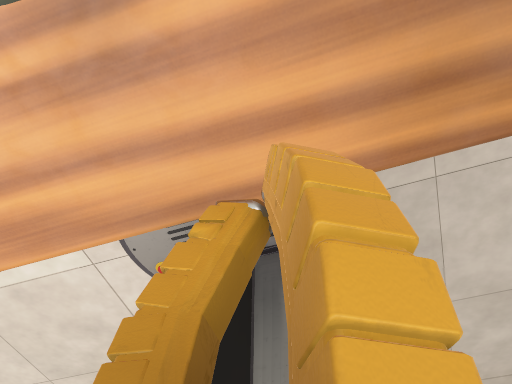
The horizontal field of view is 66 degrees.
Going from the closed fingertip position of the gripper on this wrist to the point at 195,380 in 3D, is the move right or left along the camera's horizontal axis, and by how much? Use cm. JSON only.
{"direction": "left", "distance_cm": 2.2}

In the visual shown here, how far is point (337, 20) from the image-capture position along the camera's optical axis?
22.5 centimetres

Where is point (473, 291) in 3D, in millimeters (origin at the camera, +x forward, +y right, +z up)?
(1478, 823, -376)

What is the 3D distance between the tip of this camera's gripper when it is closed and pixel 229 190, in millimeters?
153

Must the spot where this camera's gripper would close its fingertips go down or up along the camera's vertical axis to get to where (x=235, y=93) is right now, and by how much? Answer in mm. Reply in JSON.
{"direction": "up", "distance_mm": 69}

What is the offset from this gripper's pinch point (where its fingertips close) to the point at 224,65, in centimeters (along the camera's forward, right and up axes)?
(9.9, -2.7, 8.4)

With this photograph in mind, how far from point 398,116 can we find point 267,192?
0.174 meters

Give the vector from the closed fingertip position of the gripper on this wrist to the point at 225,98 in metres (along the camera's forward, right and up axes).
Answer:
(0.110, -0.028, 0.066)

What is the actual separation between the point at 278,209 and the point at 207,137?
0.599ft

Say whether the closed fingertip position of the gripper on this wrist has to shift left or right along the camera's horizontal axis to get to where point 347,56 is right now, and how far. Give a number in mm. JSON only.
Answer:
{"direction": "right", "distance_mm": 47}

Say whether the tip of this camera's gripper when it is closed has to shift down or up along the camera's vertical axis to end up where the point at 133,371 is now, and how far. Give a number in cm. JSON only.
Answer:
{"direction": "down", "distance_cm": 3.7}

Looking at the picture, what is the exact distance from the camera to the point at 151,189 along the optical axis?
0.955 ft

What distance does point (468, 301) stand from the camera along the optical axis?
1.509 metres

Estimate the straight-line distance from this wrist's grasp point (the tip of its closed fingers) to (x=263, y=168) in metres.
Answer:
0.141

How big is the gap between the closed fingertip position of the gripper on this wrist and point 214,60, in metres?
0.134

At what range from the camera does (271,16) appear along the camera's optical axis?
0.734ft

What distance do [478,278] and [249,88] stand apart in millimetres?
1499

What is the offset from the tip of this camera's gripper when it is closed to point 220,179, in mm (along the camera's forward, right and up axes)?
(145, -34, 15)

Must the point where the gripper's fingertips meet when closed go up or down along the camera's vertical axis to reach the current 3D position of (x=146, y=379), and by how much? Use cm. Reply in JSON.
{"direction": "down", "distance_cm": 3.7}

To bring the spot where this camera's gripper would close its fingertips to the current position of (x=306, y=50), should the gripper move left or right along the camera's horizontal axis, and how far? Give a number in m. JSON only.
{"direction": "right", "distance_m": 0.022}
